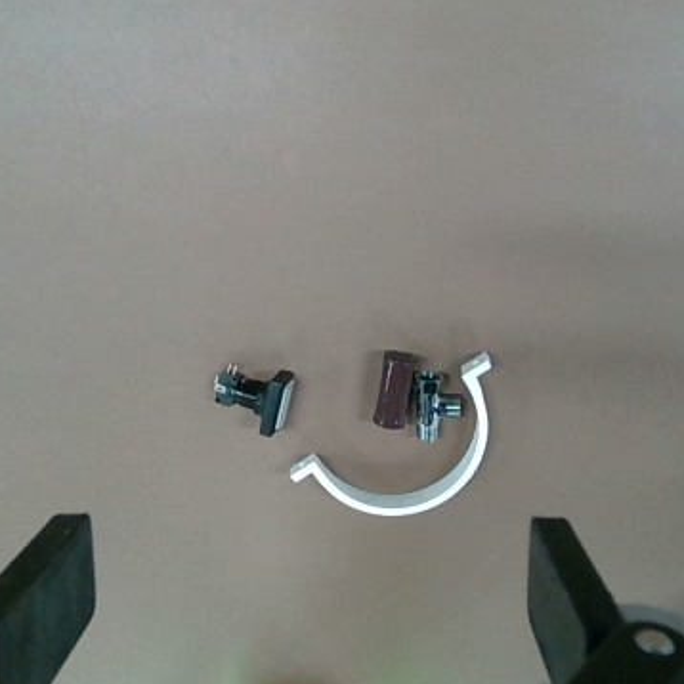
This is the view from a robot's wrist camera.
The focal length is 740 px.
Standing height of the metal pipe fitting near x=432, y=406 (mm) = 19
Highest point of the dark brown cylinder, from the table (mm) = 26
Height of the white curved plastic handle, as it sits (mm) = 22
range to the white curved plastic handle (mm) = 643
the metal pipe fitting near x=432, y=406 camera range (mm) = 626
